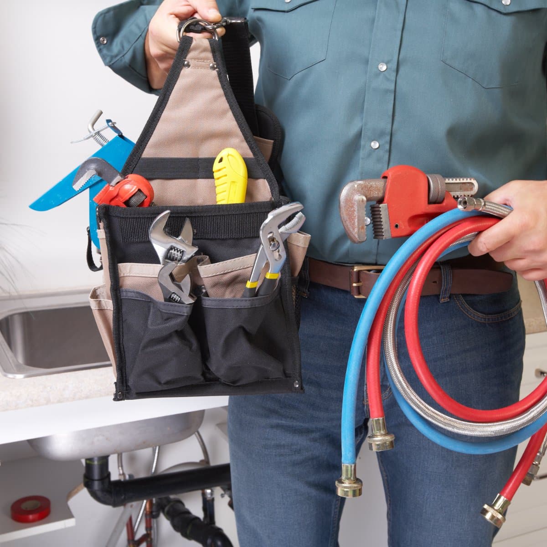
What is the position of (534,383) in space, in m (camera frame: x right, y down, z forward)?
(0.67, 0.28, 1.49)

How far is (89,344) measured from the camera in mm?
1515

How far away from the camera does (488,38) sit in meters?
0.73

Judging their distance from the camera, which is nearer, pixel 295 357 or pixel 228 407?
pixel 295 357

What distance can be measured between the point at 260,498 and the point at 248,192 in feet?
1.50

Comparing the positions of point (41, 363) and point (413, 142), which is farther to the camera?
point (41, 363)

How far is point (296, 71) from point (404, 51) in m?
0.14

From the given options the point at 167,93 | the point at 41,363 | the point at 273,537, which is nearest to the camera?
the point at 167,93

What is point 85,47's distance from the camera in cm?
152

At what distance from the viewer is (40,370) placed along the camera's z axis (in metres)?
1.06

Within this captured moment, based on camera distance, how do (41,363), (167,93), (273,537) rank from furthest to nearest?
(41,363) → (273,537) → (167,93)

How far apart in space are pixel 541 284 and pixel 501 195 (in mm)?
189

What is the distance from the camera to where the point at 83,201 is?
1598 millimetres

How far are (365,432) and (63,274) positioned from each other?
41.0 inches

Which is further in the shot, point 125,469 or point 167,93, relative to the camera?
point 125,469

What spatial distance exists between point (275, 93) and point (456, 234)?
1.12ft

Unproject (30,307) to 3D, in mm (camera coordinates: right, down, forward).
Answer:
(-614, 86, 1479)

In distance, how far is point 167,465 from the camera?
1807 mm

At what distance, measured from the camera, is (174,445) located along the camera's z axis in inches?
70.9

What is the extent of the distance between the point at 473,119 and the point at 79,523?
1.57 metres

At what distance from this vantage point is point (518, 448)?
1526 millimetres

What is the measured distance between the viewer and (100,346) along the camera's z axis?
4.95ft

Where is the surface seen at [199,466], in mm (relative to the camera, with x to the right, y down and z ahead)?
(-200, 521, 1577)
